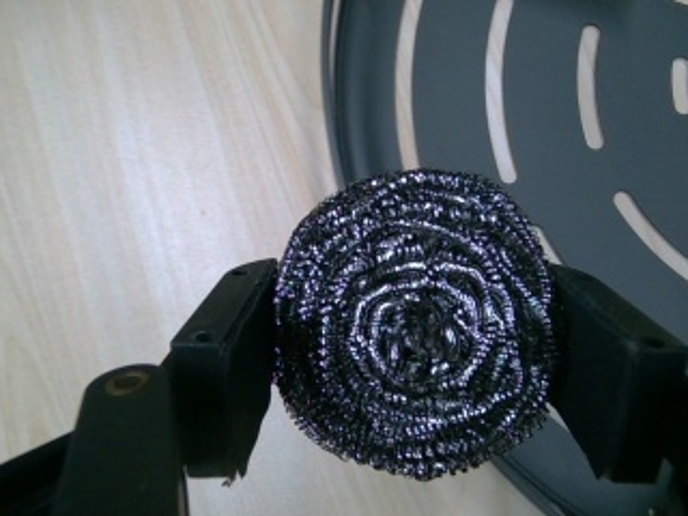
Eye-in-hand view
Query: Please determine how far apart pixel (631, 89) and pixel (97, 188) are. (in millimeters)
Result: 246
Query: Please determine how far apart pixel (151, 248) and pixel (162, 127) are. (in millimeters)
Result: 57
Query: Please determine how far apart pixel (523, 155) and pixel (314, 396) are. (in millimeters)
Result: 169
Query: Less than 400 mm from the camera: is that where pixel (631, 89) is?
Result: yes
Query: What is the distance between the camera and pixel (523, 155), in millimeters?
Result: 203
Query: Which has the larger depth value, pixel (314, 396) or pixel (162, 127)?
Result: pixel (162, 127)
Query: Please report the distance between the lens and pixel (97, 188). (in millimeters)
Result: 222
